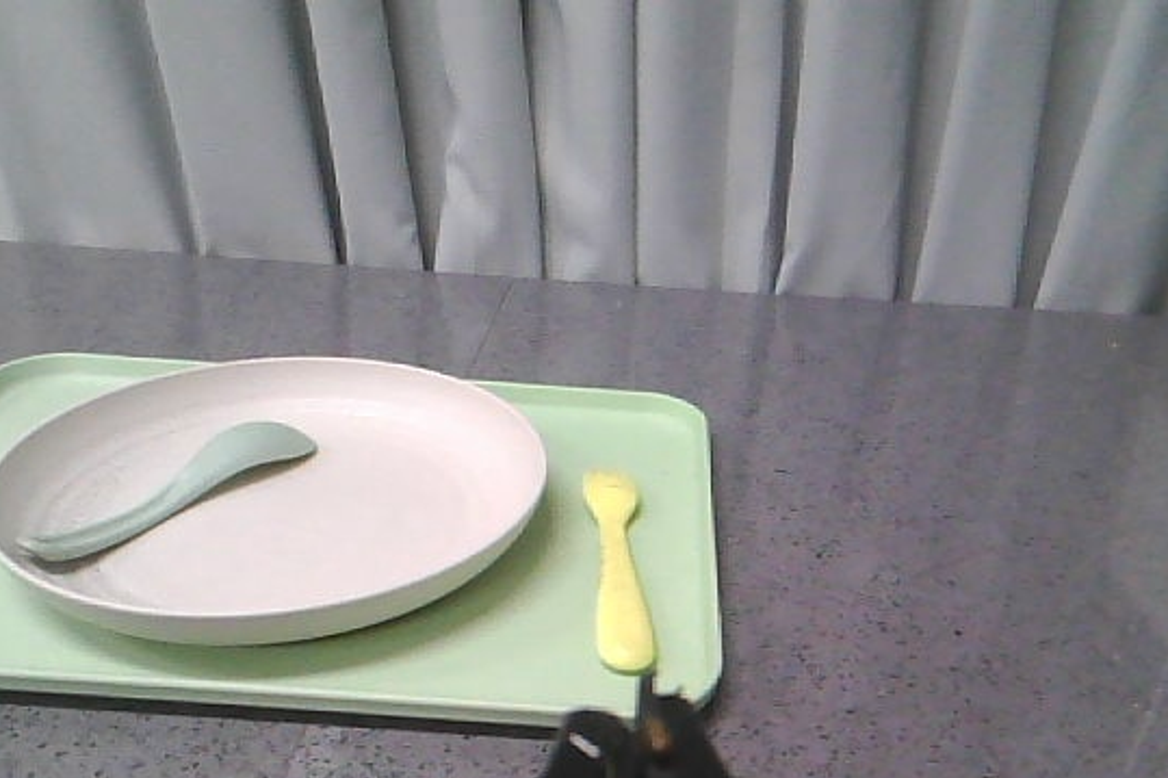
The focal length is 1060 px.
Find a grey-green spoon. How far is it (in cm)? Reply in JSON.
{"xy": [250, 445], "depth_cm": 49.8}
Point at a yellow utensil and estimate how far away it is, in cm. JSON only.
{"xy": [625, 638], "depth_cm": 40.2}
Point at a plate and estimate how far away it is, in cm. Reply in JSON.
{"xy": [423, 482], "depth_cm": 50.8}
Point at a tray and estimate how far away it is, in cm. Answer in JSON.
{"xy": [499, 651], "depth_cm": 39.8}
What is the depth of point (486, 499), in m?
0.496
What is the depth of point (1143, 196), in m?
0.741
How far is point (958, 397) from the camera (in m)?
0.636
